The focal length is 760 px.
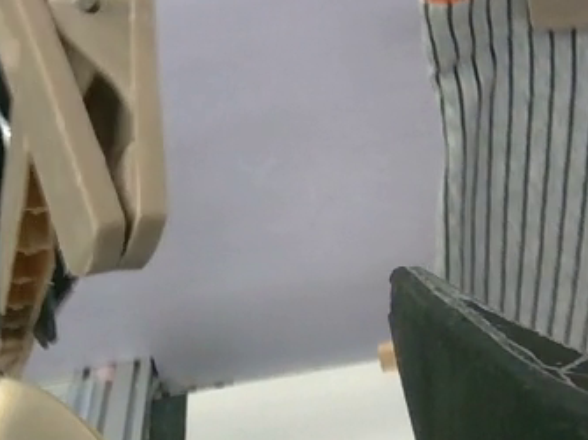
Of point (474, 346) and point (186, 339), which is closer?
point (474, 346)

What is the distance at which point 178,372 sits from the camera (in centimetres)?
85.8

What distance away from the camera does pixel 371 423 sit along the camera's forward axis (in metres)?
0.712

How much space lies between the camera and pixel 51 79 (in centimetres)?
10.3

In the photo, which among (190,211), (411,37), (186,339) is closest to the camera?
(411,37)

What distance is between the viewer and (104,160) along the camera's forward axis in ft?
0.342

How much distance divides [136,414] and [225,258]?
18.5 cm

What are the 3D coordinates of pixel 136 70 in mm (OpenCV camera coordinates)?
(-22, -21, 103)

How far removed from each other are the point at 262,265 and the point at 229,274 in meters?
0.037

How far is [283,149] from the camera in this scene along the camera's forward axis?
2.472ft

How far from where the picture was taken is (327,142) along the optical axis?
75.4 cm

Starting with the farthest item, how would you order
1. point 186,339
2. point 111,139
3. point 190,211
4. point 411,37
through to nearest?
point 186,339 → point 190,211 → point 411,37 → point 111,139

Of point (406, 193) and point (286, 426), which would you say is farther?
point (406, 193)

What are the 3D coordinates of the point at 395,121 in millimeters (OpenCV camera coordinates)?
(96, -95, 750)

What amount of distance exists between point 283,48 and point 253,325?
0.307 metres

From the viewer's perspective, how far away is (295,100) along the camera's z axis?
732mm

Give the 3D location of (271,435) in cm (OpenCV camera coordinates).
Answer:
(-2.3, 20.1, 71.7)

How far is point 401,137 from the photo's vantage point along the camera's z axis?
2.487 feet

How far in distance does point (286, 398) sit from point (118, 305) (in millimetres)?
208

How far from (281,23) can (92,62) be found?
24.17 inches

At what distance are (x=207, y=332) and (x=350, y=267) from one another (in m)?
0.171

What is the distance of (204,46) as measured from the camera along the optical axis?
700mm
